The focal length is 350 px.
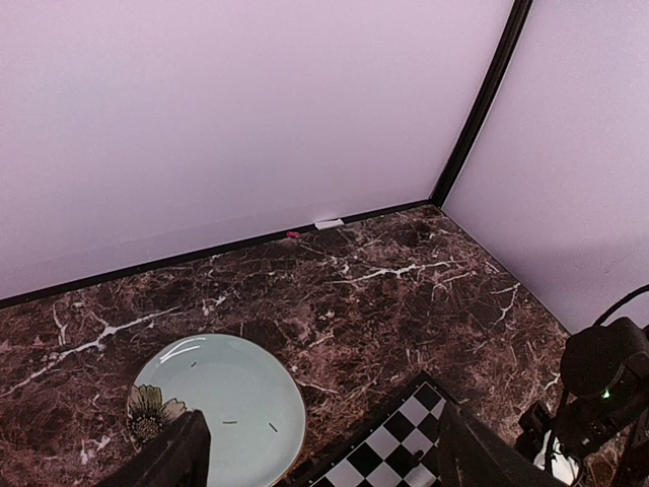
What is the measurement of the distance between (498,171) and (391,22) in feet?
1.522

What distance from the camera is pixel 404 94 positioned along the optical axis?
59.1 cm

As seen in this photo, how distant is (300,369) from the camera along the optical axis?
42.2cm

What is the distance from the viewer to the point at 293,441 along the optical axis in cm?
33.1

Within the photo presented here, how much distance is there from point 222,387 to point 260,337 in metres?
0.092

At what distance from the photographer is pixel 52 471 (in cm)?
23.6

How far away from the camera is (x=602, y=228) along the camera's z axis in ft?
1.813

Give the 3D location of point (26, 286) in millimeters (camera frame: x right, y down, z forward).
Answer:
(-429, 62, 391)

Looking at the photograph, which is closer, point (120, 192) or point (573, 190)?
point (120, 192)

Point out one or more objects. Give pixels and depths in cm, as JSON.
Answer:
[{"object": "chessboard", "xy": [406, 451], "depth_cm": 34.4}, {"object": "plate", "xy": [233, 391], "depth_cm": 36.9}]

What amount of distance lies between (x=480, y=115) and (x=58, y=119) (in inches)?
32.63

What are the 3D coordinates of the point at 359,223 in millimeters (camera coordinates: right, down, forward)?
(88, -43, 697)

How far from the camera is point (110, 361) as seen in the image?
0.356m

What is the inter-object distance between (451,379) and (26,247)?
63.0 centimetres

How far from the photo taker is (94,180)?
0.378 meters

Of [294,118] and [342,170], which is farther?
[342,170]

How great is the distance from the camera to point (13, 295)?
14.93 inches

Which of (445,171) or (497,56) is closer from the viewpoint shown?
(497,56)
